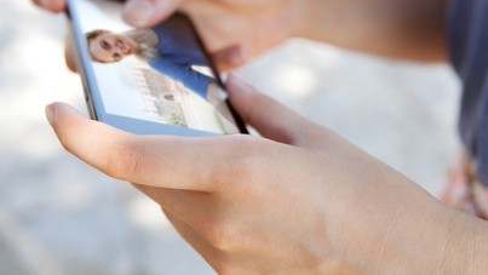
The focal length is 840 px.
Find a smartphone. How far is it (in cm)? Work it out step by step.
Pixel: (147, 70)
Endpoints: (67, 12), (246, 131)
Apparent size = √((246 - 67)² + (131 - 12)²) = 215 px
Physical size ≈ 11.5 cm
Depth = focal length · physical size / apparent size = 840 · 11.5 / 215 = 44.9 cm
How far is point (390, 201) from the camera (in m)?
0.390
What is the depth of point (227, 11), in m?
0.579
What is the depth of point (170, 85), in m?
0.448
